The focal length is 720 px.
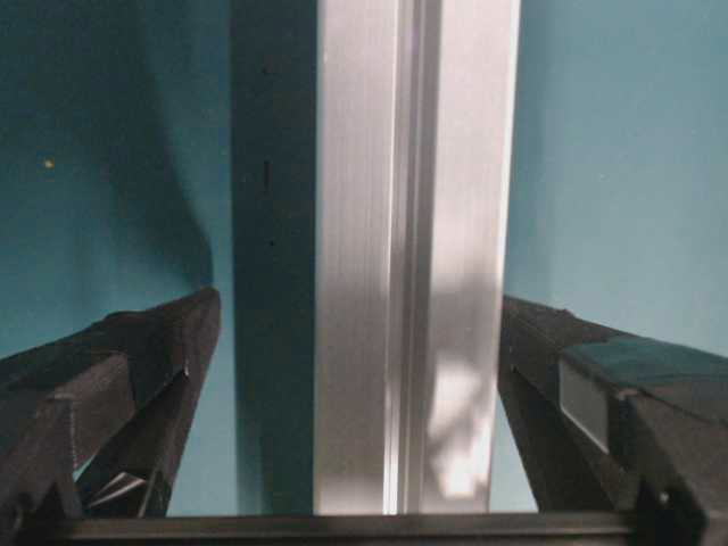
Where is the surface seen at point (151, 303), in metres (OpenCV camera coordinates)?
(-0.048, 0.008, 0.176)

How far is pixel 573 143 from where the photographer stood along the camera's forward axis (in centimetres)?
16.5

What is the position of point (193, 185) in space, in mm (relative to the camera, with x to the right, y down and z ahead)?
(-37, -19, 171)

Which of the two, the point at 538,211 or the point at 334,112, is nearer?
the point at 334,112

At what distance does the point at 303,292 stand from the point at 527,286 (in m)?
0.054

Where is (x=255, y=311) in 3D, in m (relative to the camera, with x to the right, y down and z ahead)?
(-0.023, 0.011, 0.178)

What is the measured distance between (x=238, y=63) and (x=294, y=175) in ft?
0.093

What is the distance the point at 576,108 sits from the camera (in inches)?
6.43

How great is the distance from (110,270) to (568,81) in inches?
4.54

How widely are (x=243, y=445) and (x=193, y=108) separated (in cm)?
8.5

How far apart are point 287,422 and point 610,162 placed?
0.101 meters

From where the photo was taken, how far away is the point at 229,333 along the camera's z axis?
17.9 cm

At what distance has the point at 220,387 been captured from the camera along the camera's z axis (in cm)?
18.2

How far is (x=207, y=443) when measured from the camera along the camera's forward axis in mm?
185

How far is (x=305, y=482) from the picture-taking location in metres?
0.188

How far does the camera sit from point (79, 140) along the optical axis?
169 millimetres

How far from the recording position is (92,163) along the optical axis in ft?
0.557

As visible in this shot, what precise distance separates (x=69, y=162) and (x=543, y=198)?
0.365ft

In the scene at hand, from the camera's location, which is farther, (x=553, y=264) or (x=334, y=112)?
(x=553, y=264)

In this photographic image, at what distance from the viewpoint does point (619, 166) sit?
0.166 m
